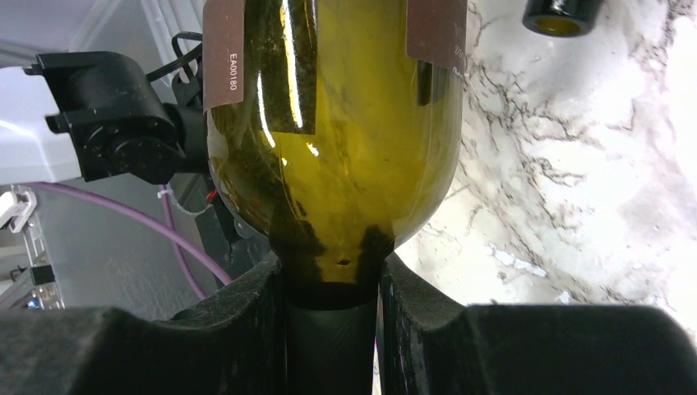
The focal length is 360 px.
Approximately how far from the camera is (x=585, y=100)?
0.214 meters

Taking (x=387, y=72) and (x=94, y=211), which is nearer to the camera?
(x=387, y=72)

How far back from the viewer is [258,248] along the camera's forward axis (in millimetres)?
350

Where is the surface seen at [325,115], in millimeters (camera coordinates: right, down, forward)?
(-5, -18, 77)

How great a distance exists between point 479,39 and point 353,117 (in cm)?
20.8

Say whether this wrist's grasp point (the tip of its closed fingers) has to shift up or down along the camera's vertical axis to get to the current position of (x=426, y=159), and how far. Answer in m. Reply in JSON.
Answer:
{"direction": "up", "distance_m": 0.029}

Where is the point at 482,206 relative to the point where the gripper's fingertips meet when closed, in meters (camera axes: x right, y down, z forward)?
(0.097, -0.014, 0.098)

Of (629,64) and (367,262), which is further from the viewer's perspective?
(629,64)

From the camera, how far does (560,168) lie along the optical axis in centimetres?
22.3

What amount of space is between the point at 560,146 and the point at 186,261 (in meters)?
0.383

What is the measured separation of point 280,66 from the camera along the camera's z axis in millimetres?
76

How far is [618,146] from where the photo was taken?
0.207 metres

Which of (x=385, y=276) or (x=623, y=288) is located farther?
(x=623, y=288)

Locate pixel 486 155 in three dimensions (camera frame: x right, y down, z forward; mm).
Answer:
(93, -31, 244)

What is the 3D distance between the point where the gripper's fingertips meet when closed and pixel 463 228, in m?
0.136

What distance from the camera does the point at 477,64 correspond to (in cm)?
24.4

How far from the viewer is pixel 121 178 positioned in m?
0.470

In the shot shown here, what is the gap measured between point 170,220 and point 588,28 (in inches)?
16.57

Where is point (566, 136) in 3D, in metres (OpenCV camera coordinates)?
(0.134, -0.039, 0.220)

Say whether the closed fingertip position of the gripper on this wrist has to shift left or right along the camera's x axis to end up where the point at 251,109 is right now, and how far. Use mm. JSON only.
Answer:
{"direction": "left", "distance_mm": 17}

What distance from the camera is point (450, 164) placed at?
9.5cm

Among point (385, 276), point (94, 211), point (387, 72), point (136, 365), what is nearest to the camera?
point (136, 365)

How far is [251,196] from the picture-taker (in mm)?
87

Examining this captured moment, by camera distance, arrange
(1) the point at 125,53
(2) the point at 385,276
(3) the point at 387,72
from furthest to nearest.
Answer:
(1) the point at 125,53 > (2) the point at 385,276 > (3) the point at 387,72

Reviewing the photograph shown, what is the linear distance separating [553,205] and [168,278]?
413 millimetres

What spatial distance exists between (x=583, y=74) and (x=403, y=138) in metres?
0.195

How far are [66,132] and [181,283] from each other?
240mm
